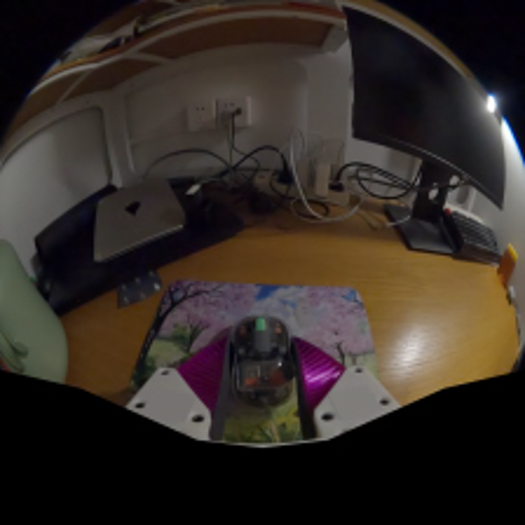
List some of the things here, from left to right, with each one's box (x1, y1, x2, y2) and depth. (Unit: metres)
silver laptop: [94, 178, 185, 262], 0.319 m
cherry blossom mouse pad: [131, 279, 377, 389], 0.233 m
white wall socket: [188, 101, 216, 131], 0.422 m
white wall socket: [216, 96, 253, 129], 0.415 m
white power adapter: [314, 162, 333, 197], 0.401 m
black cable: [356, 169, 422, 199], 0.374 m

